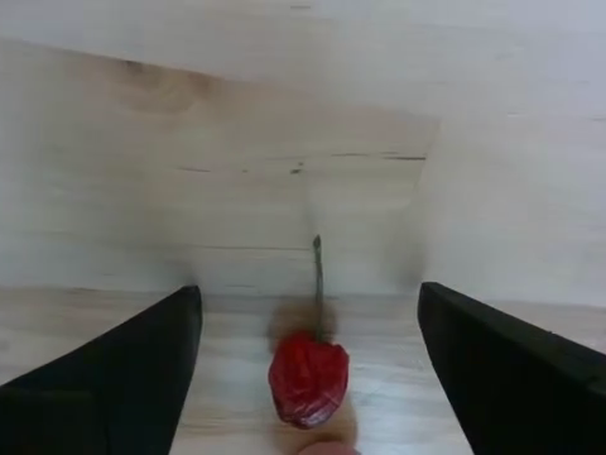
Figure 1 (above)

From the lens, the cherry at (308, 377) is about 4.1 in away.
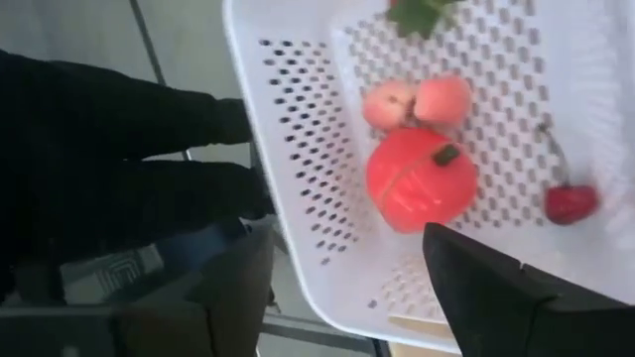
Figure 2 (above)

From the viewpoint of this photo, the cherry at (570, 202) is 6.5 in away.
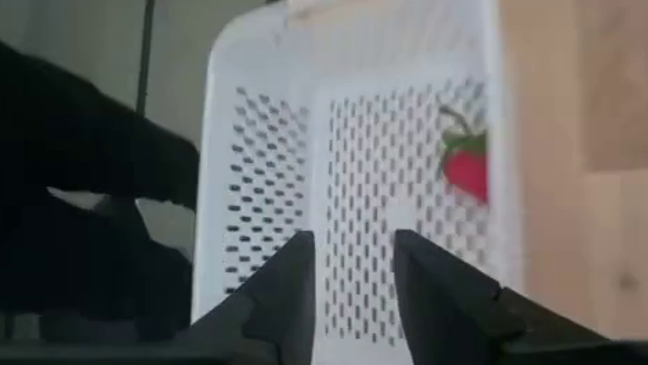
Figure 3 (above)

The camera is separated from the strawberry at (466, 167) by 9.2 in.
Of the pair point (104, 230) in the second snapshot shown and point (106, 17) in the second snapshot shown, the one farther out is point (106, 17) in the second snapshot shown.
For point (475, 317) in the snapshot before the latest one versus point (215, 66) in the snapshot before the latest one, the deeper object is point (215, 66) in the snapshot before the latest one.
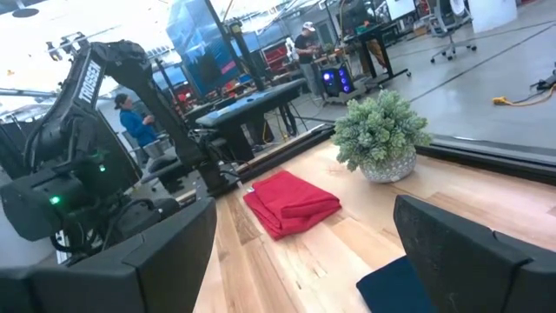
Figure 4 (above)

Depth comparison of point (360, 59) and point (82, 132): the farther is point (360, 59).
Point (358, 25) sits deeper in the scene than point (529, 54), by 40.0 in.
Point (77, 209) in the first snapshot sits 3.5 in from the camera.
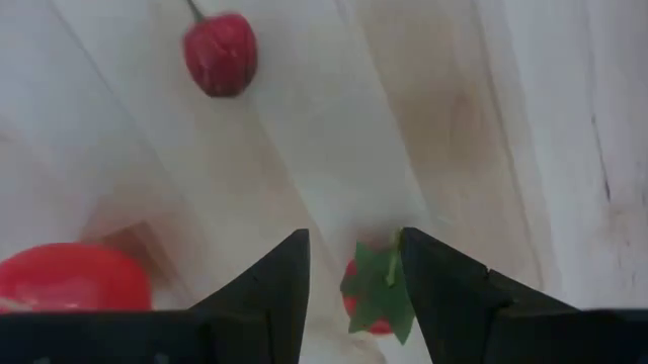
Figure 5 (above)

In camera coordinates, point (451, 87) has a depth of 4.4 in.
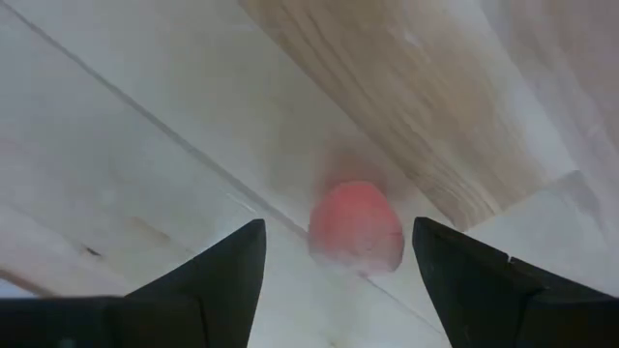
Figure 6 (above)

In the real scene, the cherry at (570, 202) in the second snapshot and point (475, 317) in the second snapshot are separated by 5.1 in, point to point.
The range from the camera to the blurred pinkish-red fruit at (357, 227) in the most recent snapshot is 3.9 in.
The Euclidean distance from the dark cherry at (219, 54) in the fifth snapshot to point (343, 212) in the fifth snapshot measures 2.9 in.
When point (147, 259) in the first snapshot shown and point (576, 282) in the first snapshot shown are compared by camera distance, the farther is point (576, 282) in the first snapshot shown.
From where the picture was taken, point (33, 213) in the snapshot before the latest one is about 5.4 in away.
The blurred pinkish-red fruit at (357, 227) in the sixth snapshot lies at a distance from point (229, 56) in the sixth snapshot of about 2.5 in.
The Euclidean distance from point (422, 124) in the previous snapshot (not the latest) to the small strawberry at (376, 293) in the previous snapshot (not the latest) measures 2.5 in.
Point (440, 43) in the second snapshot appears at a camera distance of 7.4 in.
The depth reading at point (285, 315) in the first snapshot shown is 4.3 in.
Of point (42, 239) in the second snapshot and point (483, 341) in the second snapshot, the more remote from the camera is point (42, 239) in the second snapshot.
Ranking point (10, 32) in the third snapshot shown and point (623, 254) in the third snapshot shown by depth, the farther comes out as point (10, 32) in the third snapshot shown.
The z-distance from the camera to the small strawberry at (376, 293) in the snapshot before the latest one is 4.6 in.
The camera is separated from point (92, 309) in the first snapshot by 4.0 in.
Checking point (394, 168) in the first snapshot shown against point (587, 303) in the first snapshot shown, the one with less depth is point (394, 168) in the first snapshot shown.
